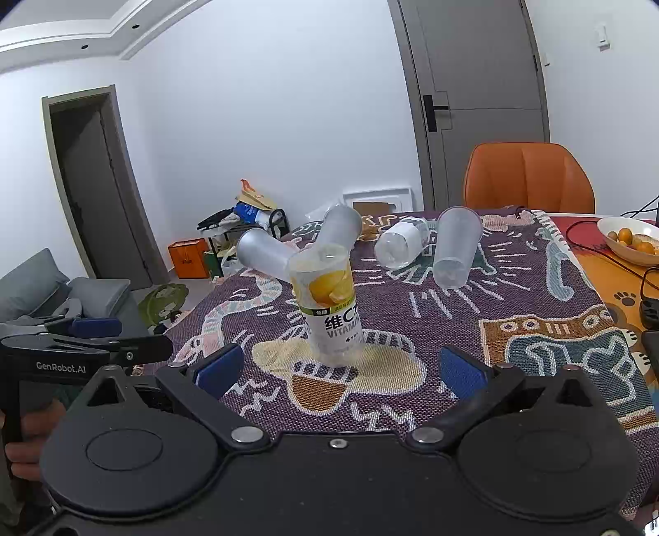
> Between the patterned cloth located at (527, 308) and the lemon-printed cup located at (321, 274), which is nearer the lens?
Going with the lemon-printed cup.
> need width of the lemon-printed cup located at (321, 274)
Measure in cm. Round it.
Around 6 centimeters across.
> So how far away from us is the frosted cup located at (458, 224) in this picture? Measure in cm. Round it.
Roughly 47 centimeters.
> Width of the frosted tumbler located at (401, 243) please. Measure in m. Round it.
About 0.07 meters, judging by the image.
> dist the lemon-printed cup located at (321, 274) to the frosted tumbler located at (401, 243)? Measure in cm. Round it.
About 25 centimeters, straight-line.
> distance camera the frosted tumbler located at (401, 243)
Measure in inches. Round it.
I'd estimate 20 inches.
